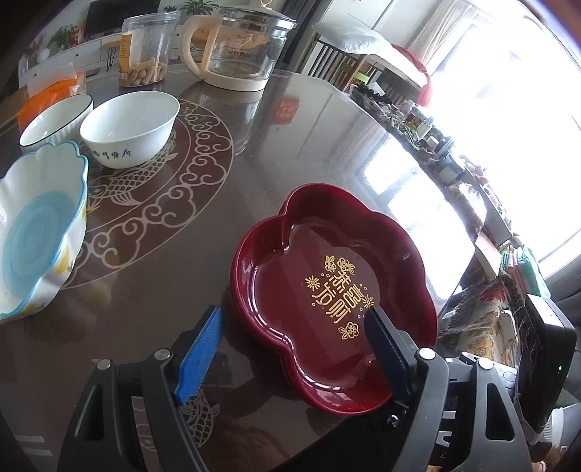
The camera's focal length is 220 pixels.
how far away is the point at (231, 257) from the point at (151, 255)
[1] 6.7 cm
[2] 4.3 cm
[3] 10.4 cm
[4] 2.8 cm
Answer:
[1]
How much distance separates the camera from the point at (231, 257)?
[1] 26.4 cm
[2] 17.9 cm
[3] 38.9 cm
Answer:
[2]
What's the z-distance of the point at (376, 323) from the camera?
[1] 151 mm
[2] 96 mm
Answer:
[2]
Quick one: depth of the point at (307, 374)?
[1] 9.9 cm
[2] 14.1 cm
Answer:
[2]
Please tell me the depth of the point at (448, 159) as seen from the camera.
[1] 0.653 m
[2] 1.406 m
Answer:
[1]
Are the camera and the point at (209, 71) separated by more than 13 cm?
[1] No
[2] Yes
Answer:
[2]
